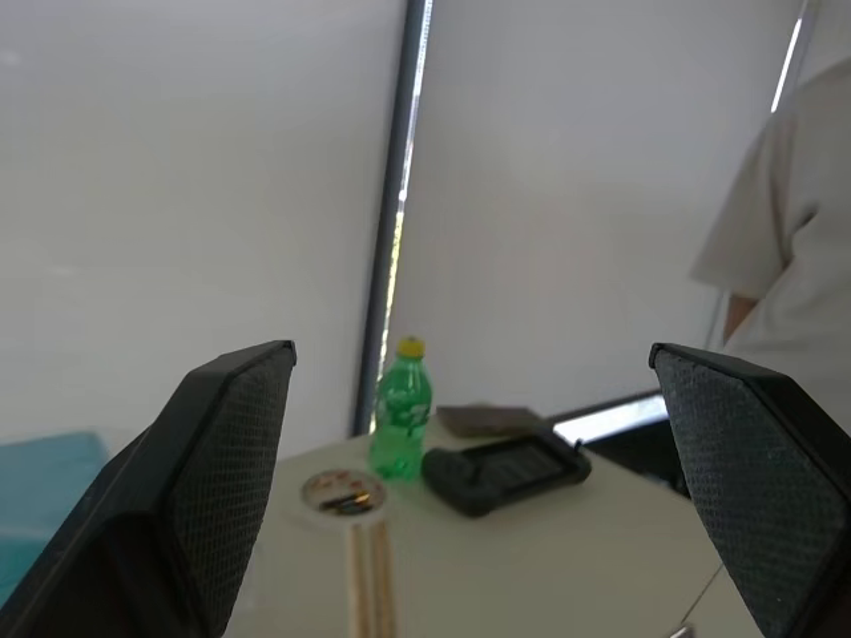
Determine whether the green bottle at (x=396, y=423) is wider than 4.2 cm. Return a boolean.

true

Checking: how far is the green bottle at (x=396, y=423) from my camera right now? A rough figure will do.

Close to 58 cm.

